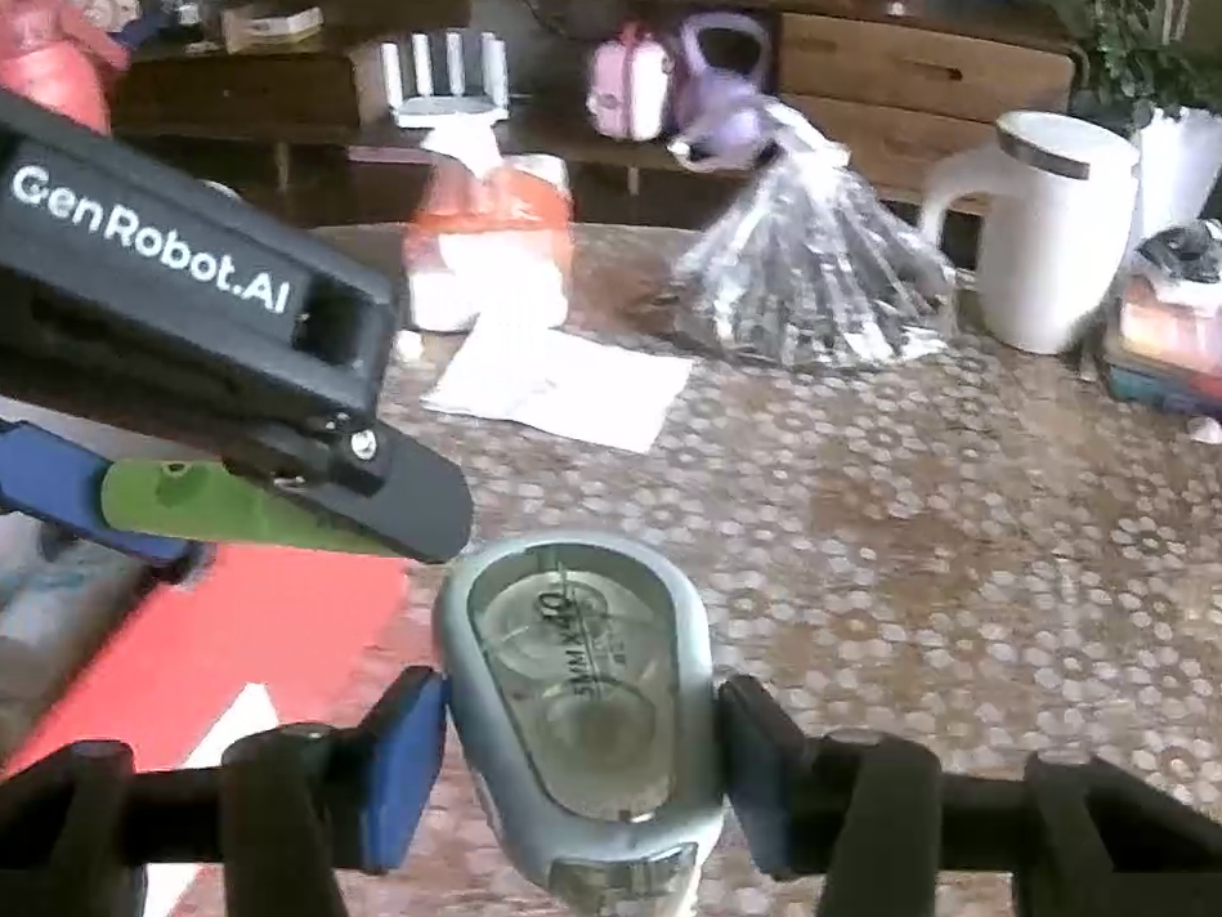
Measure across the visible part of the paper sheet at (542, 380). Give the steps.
True size ~ 12.9 cm
Edge pixels: (453, 362), (668, 407)
Size in pixels = sqrt((668 - 453)**2 + (407 - 362)**2) = 220 px
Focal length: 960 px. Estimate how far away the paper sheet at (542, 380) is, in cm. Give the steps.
Distance = focal length * true size / size in pixels = 960 * 12.9 / 220 = 56.3 cm
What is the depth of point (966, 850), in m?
0.083
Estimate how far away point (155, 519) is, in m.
0.188
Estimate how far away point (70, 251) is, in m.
0.086
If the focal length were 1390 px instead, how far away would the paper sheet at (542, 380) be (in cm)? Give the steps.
Distance = focal length * true size / size in pixels = 1390 * 12.9 / 220 = 81.5 cm
